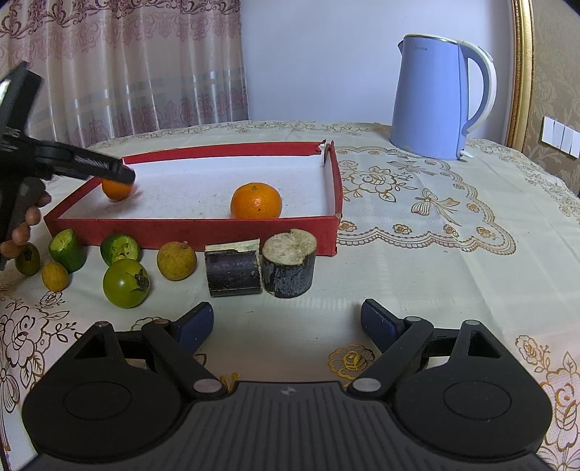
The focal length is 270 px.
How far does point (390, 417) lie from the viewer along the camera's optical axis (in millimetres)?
44

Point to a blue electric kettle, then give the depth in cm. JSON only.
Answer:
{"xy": [440, 98], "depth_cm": 36.2}

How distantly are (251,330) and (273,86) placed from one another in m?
1.28

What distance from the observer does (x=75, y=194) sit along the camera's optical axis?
0.26 meters

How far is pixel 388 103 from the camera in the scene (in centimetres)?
94.2

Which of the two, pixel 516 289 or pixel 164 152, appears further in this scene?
pixel 164 152

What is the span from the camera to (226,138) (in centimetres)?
50.7

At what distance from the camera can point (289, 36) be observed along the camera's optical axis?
0.97 metres

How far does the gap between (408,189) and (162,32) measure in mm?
1114

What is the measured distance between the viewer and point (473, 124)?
35.6 cm

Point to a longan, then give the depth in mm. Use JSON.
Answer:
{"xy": [177, 261], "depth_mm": 176}

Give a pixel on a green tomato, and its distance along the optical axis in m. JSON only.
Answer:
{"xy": [126, 278], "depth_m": 0.151}

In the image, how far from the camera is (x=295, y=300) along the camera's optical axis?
170 mm

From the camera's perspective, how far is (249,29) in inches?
40.63

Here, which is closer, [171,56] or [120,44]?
[120,44]

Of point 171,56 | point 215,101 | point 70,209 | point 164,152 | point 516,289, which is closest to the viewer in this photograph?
point 516,289

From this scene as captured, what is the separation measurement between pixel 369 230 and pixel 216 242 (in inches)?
5.15

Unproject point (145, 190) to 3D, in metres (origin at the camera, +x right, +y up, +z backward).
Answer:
(-0.186, 0.067, -0.317)

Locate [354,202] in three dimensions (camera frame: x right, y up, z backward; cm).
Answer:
(7.0, 4.0, -27.7)
